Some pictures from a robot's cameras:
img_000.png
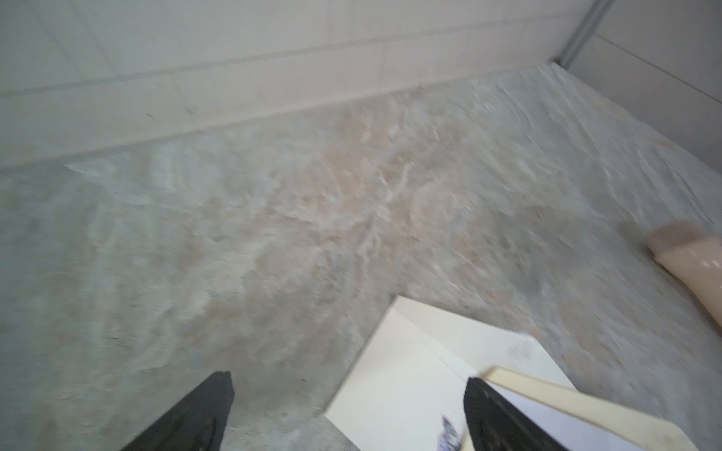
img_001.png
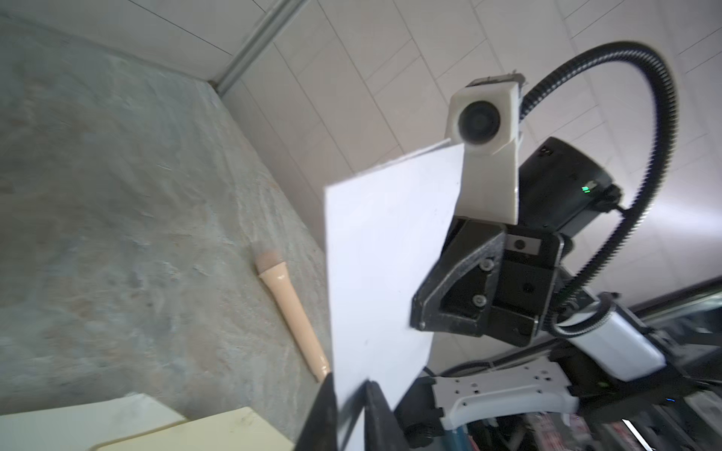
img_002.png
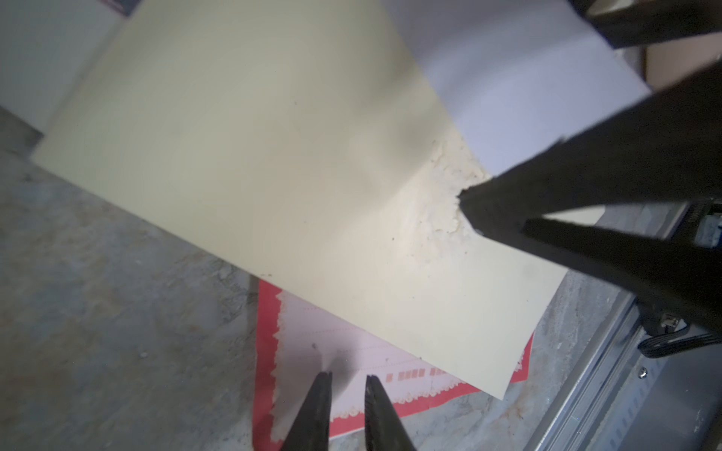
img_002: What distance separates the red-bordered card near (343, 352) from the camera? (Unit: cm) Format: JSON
{"result_cm": 10.4}
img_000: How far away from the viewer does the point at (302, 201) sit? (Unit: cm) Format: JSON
{"result_cm": 33.2}
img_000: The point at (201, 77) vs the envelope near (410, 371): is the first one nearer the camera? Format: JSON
{"result": false}
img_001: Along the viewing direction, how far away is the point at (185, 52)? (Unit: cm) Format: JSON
{"result_cm": 52.3}
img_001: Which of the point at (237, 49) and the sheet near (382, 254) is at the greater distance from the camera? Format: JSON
{"result": "point at (237, 49)"}
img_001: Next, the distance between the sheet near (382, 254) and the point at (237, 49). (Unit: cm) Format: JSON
{"result_cm": 73.2}
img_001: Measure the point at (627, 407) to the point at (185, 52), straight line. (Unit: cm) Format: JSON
{"result_cm": 91.3}
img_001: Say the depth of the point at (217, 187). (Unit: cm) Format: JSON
{"result_cm": 45.6}
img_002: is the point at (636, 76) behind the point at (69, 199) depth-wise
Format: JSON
{"result": true}
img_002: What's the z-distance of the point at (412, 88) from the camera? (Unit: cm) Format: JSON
{"result_cm": 9.7}
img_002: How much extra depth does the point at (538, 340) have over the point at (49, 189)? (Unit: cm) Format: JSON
{"result_cm": 10.5}
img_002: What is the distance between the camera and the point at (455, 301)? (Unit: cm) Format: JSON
{"result_cm": 12.2}
